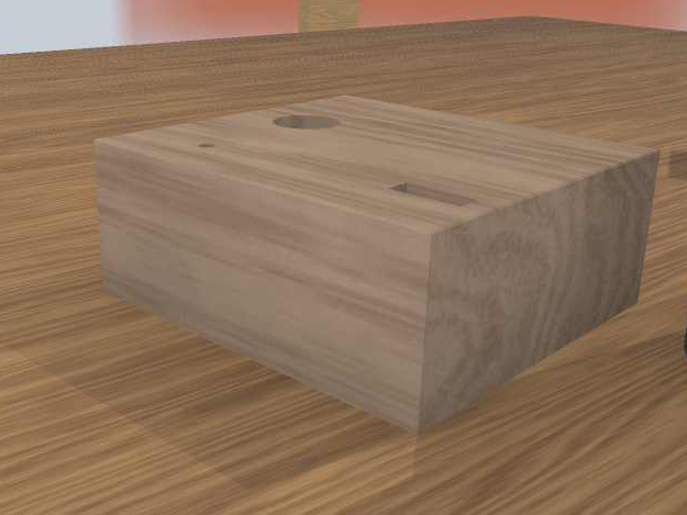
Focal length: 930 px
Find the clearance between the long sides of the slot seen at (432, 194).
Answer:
roughly 0.3in
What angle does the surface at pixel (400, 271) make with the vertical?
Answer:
roughly 0 deg
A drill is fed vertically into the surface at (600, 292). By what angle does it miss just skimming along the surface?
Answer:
roughly 0 deg
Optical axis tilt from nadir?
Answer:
roughly 70 deg
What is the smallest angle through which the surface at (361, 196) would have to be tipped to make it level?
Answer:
roughly 0 deg
